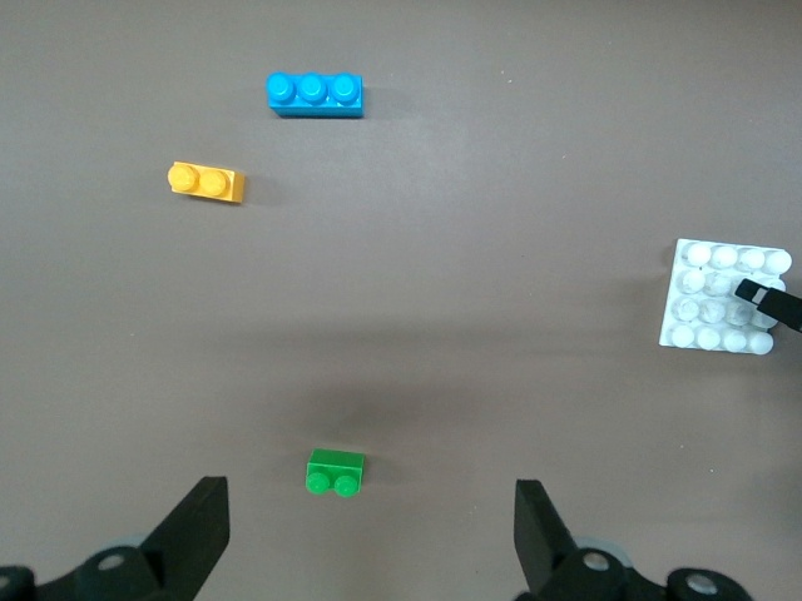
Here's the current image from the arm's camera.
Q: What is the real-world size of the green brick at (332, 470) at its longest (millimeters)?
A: Approx. 62mm
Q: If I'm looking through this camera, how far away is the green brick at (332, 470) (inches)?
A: Approx. 22in
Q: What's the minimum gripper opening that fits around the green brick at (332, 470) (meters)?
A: Approx. 0.04m
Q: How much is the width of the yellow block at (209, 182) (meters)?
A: Approx. 0.03m
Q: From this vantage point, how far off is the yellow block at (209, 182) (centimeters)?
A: Approx. 48cm
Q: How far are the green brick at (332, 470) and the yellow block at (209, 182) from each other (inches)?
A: Approx. 13in
